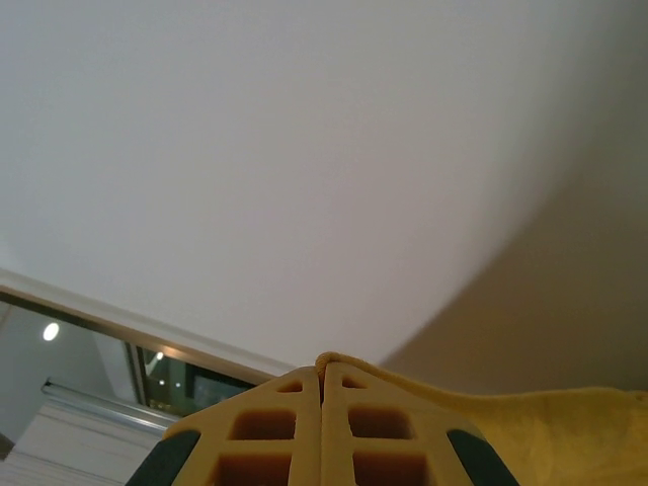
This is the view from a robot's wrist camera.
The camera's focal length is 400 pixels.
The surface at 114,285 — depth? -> 649 millimeters.
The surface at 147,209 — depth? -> 486 millimeters.
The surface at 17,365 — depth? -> 2551 millimeters.
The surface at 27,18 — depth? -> 332 millimeters.
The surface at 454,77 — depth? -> 297 millimeters.
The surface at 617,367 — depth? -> 522 millimeters.
